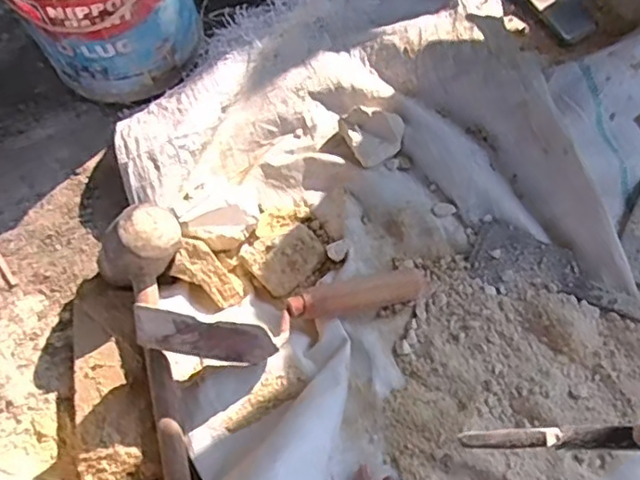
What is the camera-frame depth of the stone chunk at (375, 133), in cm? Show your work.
Edges: (339, 130), (404, 130)
Real span across the view ≈ 7.2 cm
Apparent span = 404 - 339 = 65 px
Focal length ≈ 610 px
Distance from the camera = focal length × real span / apparent span = 610 × 7.2 / 65 = 67.6 cm
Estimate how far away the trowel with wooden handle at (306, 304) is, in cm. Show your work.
Edges: (136, 328), (429, 290)
Real span across the view ≈ 27.2 cm
Apparent span = √((429 - 136)² + (328 - 290)²) = 295 px
Distance from the camera = focal length × real span / apparent span = 610 × 27.2 / 295 = 56.2 cm
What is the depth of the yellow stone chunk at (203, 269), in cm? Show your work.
Edges: (177, 252), (245, 296)
Real span across the view ≈ 8.0 cm
Apparent span = √((245 - 177)² + (296 - 252)²) = 81 px
Distance from the camera = focal length × real span / apparent span = 610 × 8.0 / 81 = 60.2 cm
